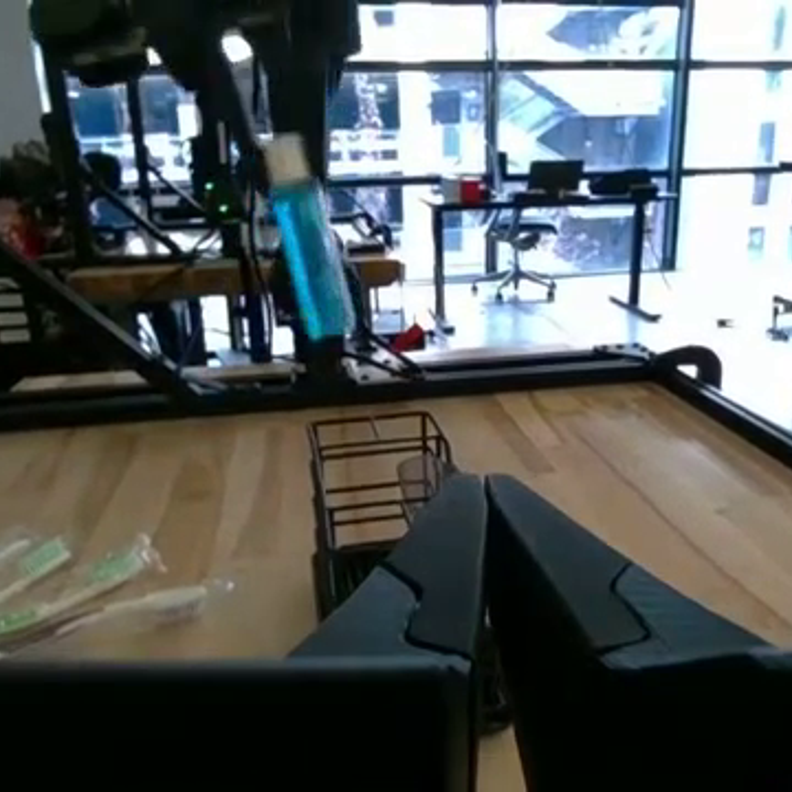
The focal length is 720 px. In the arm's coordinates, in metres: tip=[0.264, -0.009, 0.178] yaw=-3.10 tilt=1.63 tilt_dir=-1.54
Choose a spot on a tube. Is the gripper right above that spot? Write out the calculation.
Tube: at (304, 243)
Where the gripper would land: below the picture
Error right in the picture ~ -0.060 m
Error up in the picture ~ 0.200 m
Picture right, in the arm's axes = (cos(yaw), sin(yaw)) = (cos(-3.10), sin(-3.10)) = (-0.999, -0.042)
Picture up, in the arm's axes = (-sin(yaw), cos(yaw)) = (0.042, -0.999)
Move = error right * picture right + error up * picture up = -0.060 * (-0.999, -0.042) + 0.200 * (0.042, -0.999) = (0.068, -0.197) m
Goal = tip + move = (0.264, -0.009) + (0.068, -0.197) = (0.332, -0.206) m
Length of the move = sqrt(0.068**2 + (-0.197)**2) = 0.208 m
Lined up (within 0.02 m)? 0.208 >= 0.02, so no
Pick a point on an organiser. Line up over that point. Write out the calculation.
Organiser: at (372, 502)
Where the gripper would land: below the picture
Error right in the picture ~ -0.061 m
Error up in the picture ~ 0.390 m
Picture right, in the arm's axes = (cos(yaw), sin(yaw)) = (cos(-3.10), sin(-3.10)) = (-0.999, -0.042)
Picture up, in the arm's axes = (-sin(yaw), cos(yaw)) = (0.042, -0.999)
Move = error right * picture right + error up * picture up = -0.061 * (-0.999, -0.042) + 0.390 * (0.042, -0.999) = (0.077, -0.387) m
Goal = tip + move = (0.264, -0.009) + (0.077, -0.387) = (0.341, -0.396) m
Length of the move = sqrt(0.077**2 + (-0.387)**2) = 0.395 m
Already lined up (within 0.02 m)? 0.395 >= 0.02, so no
